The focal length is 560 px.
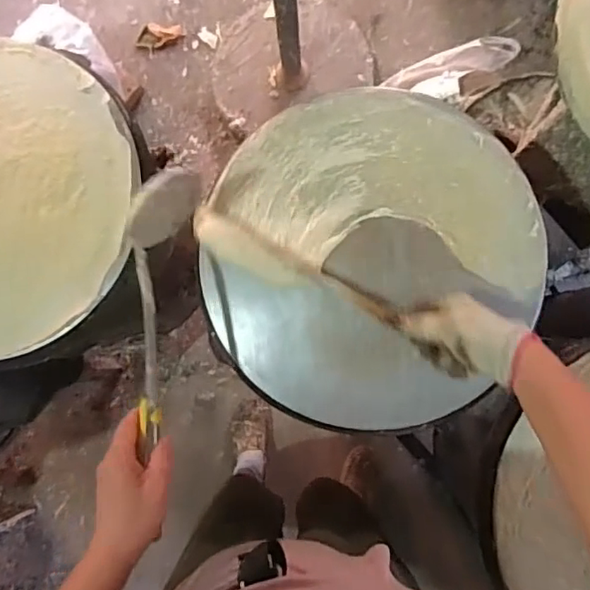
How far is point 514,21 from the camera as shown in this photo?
1.479 metres

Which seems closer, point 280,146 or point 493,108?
point 280,146

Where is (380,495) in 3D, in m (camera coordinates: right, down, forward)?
(0.205, 0.483, 1.351)

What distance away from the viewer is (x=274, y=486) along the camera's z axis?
141.5 centimetres

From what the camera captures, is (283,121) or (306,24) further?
(306,24)

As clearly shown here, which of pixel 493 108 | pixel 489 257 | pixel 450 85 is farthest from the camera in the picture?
pixel 450 85

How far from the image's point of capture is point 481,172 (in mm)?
655

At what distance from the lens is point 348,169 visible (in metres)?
0.652

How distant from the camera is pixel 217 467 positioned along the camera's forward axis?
58.80 inches

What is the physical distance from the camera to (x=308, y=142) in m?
0.660

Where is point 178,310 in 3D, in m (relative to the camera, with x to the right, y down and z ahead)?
(-0.238, 0.033, 1.153)

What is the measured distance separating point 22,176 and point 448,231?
1.678 ft

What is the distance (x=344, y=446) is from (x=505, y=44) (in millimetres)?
1109

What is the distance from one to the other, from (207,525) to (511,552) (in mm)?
512

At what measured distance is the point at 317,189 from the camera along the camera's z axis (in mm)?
654

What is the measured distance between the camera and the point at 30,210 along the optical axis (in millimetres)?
677

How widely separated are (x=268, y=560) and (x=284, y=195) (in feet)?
1.274

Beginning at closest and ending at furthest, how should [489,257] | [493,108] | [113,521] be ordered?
[113,521]
[489,257]
[493,108]

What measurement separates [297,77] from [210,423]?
929 mm

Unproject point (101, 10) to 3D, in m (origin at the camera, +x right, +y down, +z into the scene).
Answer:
(-0.540, -0.795, 1.570)

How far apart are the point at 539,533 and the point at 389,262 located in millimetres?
345

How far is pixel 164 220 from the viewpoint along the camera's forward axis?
56.4 cm
